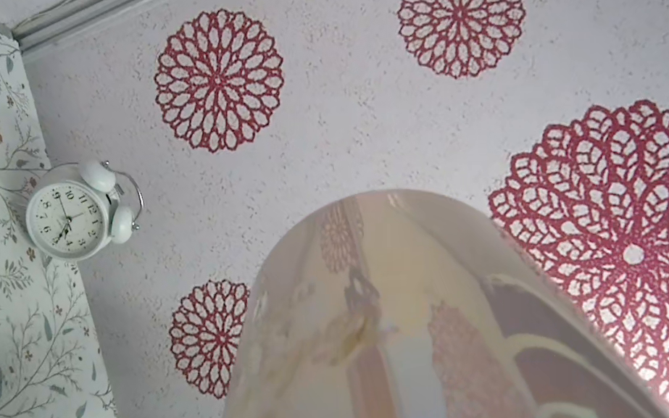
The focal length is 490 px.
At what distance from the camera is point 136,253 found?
2.420ft

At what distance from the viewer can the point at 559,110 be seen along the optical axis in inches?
28.67

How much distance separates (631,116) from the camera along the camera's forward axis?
72.5 cm

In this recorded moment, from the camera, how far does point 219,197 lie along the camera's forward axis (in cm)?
73.7

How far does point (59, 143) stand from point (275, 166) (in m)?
0.36

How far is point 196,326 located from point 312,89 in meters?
0.38

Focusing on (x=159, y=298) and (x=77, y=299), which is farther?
(x=159, y=298)

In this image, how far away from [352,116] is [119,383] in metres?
0.54

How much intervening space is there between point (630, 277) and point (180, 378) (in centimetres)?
64.8

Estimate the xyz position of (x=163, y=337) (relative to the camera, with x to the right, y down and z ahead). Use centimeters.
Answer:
(-27.4, 19.1, 73.2)

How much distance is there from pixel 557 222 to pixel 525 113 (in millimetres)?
147

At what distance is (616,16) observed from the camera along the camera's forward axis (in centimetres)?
72.9

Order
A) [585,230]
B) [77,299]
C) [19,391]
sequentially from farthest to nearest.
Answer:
[585,230] > [77,299] > [19,391]

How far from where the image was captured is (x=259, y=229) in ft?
2.41

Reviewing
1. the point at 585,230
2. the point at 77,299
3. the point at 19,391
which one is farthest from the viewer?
the point at 585,230

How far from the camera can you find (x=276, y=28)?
29.14 inches

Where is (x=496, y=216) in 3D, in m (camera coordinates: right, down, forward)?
(0.217, 0.011, 0.727)

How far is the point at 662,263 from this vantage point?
0.72 meters

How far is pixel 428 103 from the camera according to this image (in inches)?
28.84

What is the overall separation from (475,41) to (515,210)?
0.753ft

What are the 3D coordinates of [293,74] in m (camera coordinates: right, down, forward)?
(-0.070, -0.191, 0.738)

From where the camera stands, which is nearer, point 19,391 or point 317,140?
point 19,391
